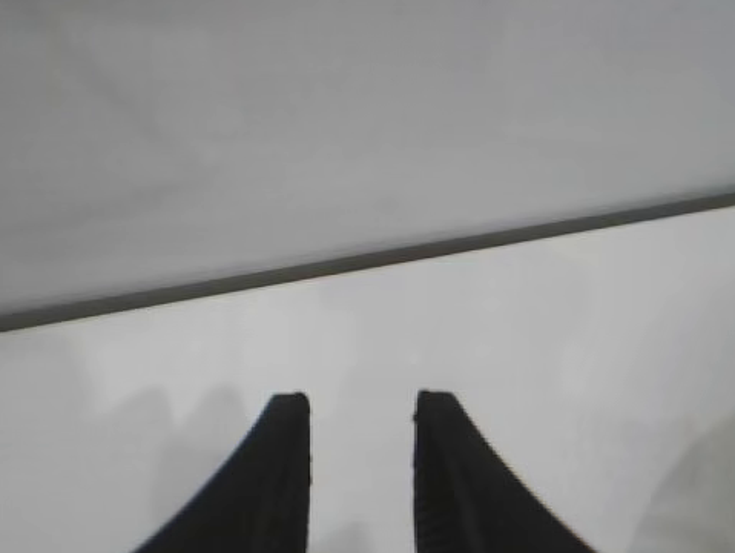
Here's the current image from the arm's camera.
the depth at the surface at (586, 470) in inches? Format: JSON
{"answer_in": 11}

Is the surface at (290, 533) in front of the surface at (158, 423), as seen from the camera? Format: JSON
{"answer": true}

How far off is the surface at (11, 433) from whoever took this picture in inches? Format: JSON
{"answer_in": 9}

which is nearer, the surface at (474, 226) or the surface at (77, 526)
Format: JSON
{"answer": "surface at (77, 526)"}

How far is the surface at (299, 268) from where the picture was taken in inches? Format: JSON
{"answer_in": 11}

